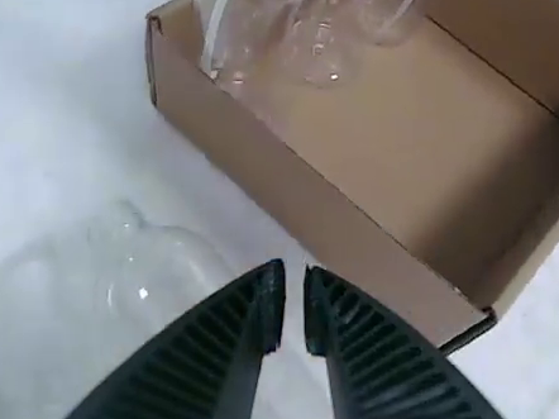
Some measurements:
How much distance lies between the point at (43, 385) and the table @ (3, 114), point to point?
12.0cm
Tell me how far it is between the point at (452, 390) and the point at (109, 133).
20.4cm
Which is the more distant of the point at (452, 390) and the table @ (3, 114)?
the table @ (3, 114)
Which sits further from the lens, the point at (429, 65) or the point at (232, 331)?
the point at (429, 65)
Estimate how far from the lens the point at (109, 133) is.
25.7cm
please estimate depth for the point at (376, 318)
11.4cm
